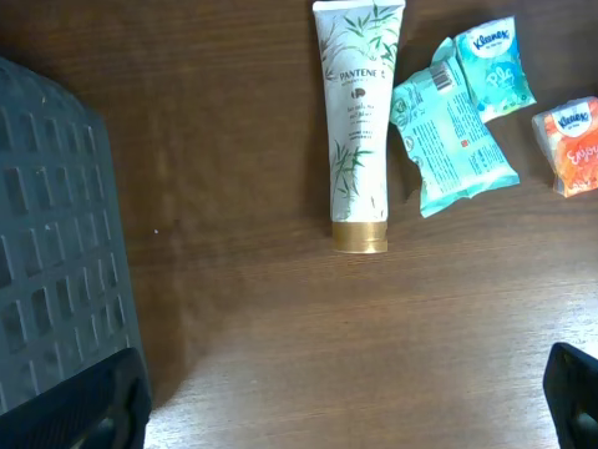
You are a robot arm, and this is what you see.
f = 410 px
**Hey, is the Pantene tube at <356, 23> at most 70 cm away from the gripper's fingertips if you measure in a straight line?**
yes

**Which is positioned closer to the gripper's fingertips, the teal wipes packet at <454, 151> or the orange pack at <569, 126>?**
the teal wipes packet

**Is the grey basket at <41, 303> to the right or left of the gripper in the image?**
left

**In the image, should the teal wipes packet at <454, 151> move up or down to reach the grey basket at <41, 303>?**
down

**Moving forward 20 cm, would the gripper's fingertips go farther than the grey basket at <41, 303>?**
yes

